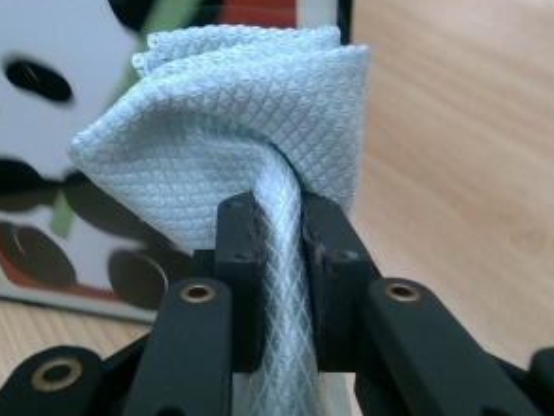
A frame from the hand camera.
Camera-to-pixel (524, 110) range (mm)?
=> 240
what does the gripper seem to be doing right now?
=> It seems to be picking up or handling a piece of fabric held between its jaws.
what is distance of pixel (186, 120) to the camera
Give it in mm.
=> 91
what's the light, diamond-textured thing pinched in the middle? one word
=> Cloth
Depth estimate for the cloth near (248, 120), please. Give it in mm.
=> 89
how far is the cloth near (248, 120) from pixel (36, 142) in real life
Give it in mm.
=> 84
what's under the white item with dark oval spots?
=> It is lying on a light wood-look surface.
